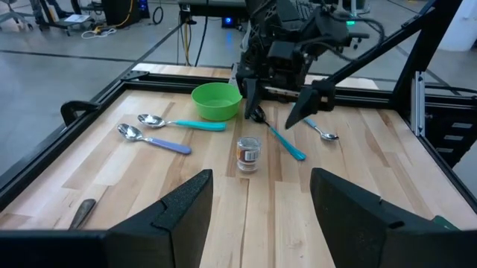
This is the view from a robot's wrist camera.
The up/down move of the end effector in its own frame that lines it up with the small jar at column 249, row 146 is 98 mm down.
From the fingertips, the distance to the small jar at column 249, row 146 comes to 294 mm.
